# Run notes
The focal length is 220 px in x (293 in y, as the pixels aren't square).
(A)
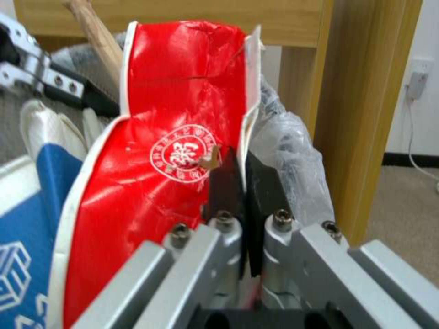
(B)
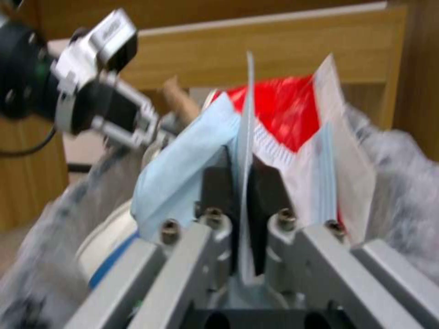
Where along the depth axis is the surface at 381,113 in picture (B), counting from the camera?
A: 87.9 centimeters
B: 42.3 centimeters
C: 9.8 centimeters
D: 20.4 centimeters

B: 42.3 centimeters

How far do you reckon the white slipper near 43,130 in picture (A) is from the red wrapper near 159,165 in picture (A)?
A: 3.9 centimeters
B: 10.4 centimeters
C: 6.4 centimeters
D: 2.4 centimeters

C: 6.4 centimeters

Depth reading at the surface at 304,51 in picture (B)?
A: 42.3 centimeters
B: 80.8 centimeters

A: 42.3 centimeters

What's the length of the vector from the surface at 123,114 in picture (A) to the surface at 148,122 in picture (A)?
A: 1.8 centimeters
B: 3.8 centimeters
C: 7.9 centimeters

A: 1.8 centimeters

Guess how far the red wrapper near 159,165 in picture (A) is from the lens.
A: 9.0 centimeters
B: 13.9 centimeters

B: 13.9 centimeters

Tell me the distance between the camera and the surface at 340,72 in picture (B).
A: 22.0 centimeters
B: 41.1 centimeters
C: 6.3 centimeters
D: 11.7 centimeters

B: 41.1 centimeters

